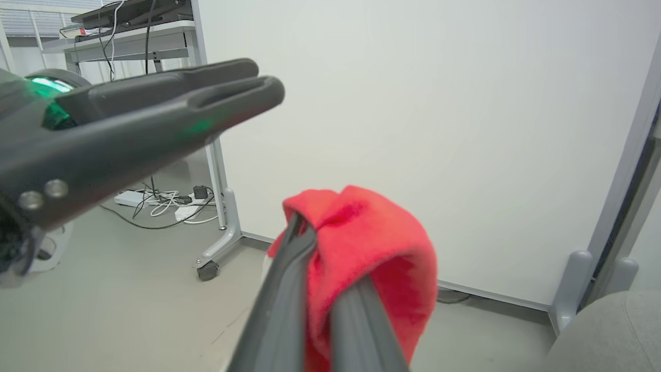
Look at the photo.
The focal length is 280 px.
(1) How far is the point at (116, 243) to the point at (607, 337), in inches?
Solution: 55.7 inches.
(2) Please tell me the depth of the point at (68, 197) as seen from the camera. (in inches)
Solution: 2.4 inches.
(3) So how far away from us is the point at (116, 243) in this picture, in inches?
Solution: 42.0 inches.
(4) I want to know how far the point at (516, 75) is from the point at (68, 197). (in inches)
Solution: 25.4 inches.
